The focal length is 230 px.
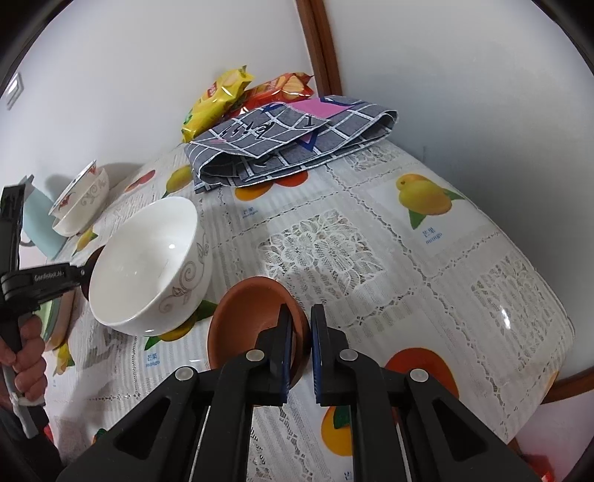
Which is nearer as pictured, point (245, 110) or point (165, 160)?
point (245, 110)

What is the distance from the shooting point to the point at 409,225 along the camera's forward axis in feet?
0.550

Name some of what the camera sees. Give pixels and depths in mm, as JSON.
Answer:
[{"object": "white bowl", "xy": [148, 267], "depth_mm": 185}]

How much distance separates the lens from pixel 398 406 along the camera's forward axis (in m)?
0.063

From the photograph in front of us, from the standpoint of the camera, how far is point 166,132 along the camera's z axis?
1.432 feet

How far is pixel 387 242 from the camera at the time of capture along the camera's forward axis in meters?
0.165

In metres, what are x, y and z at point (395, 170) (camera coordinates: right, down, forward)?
(0.100, -0.087, 0.217)

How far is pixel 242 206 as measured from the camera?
9.13 inches

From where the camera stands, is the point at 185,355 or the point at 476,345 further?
the point at 185,355

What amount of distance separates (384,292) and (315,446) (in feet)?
0.355

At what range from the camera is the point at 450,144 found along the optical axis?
0.278m

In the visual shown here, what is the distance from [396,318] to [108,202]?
0.576 meters

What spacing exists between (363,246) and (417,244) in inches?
1.65

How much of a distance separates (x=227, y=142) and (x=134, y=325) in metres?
0.259

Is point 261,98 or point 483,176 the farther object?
point 261,98

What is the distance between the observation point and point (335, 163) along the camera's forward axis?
243 mm

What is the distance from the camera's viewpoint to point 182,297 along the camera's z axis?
0.127m

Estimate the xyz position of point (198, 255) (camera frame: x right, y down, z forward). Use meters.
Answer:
(-0.066, 0.002, 0.137)
